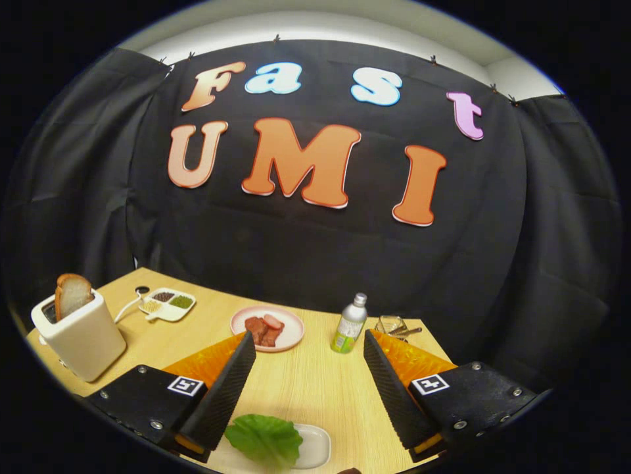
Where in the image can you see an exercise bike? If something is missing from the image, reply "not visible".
not visible
How far does the bottle at (x=349, y=326) sit from point (x=255, y=341)? A rough figure will do. If something is missing from the image, reply "not visible".
About 218 mm apart.
Find the pink plate. Give the pixel, then the depth in mm. If something is missing from the image, reply "not visible".
(x=244, y=315), 548 mm
How much distance separates the camera from the table at (x=306, y=388)? A rough figure will do. If something is missing from the image, reply "not visible".
It's roughly 319 mm from the lens.
